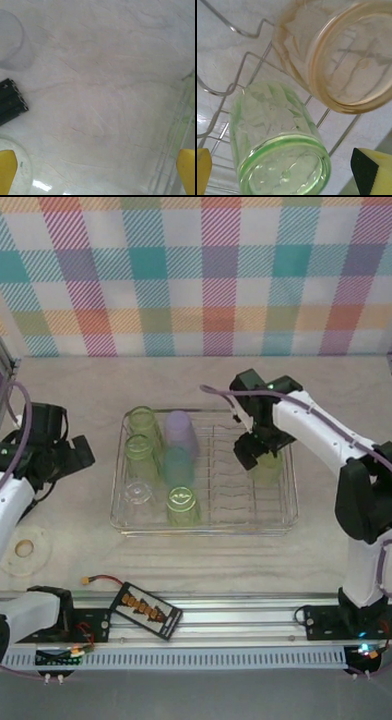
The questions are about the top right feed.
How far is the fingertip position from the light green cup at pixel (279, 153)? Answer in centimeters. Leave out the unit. 0.5
